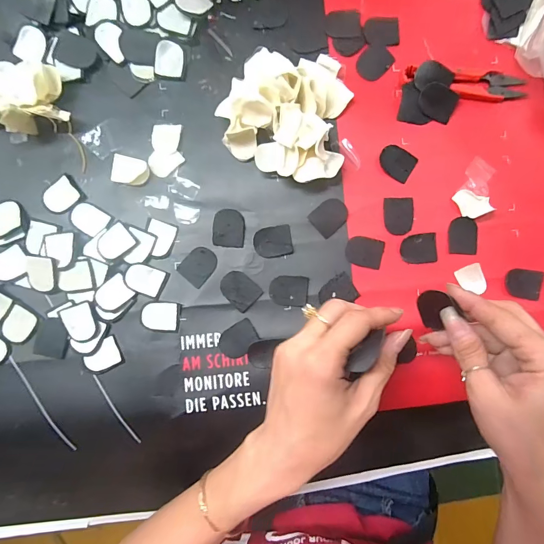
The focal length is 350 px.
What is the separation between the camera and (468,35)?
12.77 inches

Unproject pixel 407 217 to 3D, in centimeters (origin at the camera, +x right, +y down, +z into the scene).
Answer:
(12.8, -5.0, 31.3)

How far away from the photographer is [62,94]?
0.35m

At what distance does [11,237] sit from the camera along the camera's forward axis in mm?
348

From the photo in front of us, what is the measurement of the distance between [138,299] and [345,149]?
23.2 cm

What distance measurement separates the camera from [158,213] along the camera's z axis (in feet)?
1.11

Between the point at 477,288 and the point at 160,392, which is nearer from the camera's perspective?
the point at 477,288

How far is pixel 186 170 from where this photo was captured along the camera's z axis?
341mm

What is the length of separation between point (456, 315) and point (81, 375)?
0.32 meters

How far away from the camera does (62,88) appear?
347mm

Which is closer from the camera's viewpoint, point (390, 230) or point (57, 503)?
point (390, 230)

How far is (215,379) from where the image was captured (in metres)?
0.32

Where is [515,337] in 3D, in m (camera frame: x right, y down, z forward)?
(0.158, 0.042, 0.203)

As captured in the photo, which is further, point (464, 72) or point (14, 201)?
point (14, 201)

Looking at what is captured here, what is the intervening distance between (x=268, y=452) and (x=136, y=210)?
23.5 cm

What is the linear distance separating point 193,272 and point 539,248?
0.32m

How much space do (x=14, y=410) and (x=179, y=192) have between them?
9.54 inches

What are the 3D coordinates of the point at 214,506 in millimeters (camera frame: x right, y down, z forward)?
(-37, 164, 243)

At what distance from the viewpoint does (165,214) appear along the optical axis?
338mm

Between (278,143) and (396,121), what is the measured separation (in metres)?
0.11

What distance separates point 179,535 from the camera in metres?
0.26
